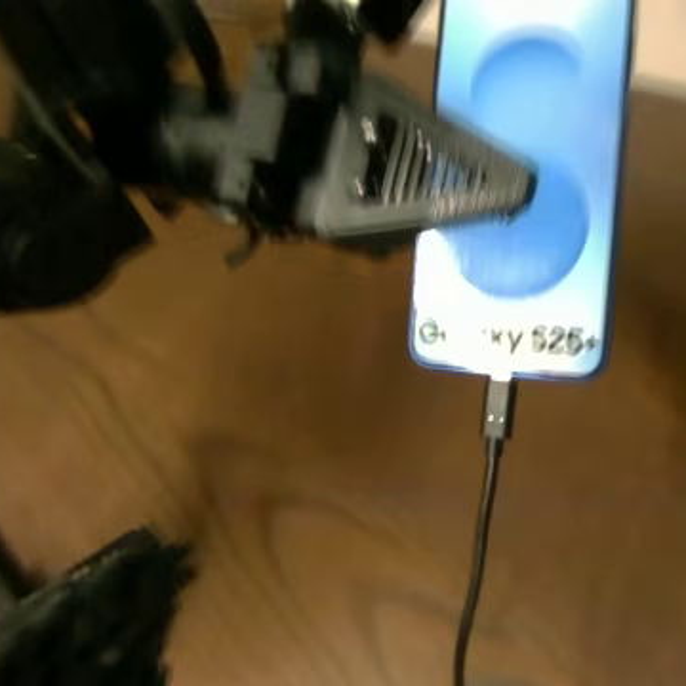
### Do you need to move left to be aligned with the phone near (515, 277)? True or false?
False.

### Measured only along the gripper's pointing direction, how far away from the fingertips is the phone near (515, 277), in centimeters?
Approx. 14.2 cm.

